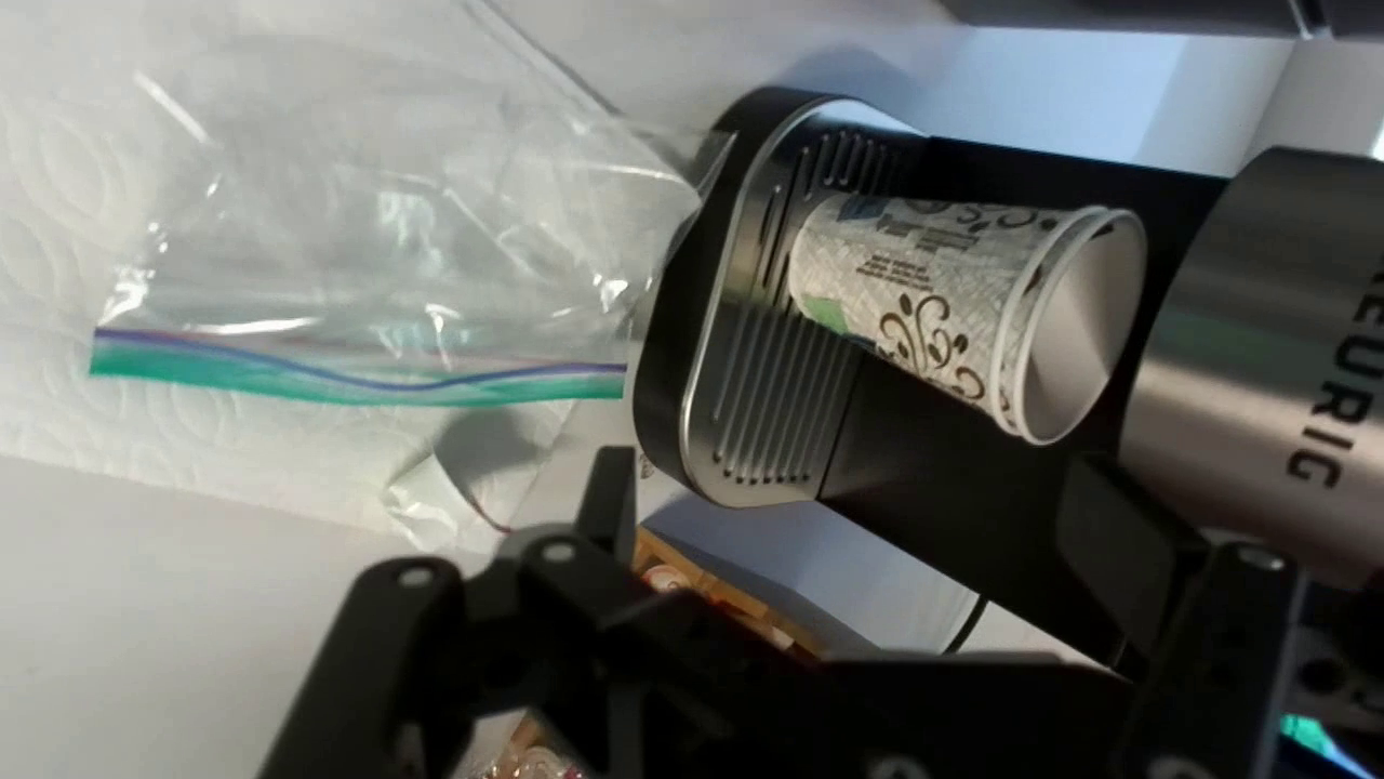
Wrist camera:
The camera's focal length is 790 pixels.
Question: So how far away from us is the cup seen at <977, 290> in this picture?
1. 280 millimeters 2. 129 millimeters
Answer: 1

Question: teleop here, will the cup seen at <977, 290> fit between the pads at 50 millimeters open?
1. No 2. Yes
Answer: 1

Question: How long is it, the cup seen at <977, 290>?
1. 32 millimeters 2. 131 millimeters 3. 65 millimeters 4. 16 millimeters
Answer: 2

